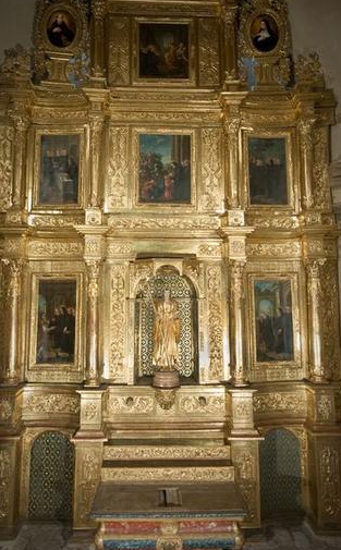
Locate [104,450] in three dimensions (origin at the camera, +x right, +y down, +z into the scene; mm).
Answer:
(-1108, 2917, 7421)

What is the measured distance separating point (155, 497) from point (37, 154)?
21.0ft

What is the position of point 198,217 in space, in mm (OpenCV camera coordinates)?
(540, -1105, 8389)

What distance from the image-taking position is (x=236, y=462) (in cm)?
746

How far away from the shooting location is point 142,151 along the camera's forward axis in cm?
863

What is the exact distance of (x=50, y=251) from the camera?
328 inches

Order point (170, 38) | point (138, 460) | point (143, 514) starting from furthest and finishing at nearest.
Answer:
point (170, 38) > point (138, 460) > point (143, 514)

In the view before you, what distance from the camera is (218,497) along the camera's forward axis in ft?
20.8

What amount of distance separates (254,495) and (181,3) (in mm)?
9409

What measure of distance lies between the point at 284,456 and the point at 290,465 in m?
0.18

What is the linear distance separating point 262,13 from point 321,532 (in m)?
9.89

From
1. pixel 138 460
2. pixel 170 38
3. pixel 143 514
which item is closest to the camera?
pixel 143 514

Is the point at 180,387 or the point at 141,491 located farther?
the point at 180,387

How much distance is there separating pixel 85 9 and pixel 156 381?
7.71 meters

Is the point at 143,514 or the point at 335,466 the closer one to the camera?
the point at 143,514

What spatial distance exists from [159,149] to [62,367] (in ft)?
15.0

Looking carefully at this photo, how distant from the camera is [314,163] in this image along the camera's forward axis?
856 cm

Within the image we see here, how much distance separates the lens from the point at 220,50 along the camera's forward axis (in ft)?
29.1

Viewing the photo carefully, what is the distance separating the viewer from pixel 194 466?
706 cm

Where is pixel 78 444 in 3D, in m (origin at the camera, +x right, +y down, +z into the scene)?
(-1.52, 2.81, 7.37)

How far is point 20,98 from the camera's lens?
806cm

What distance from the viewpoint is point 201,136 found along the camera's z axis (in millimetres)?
8666
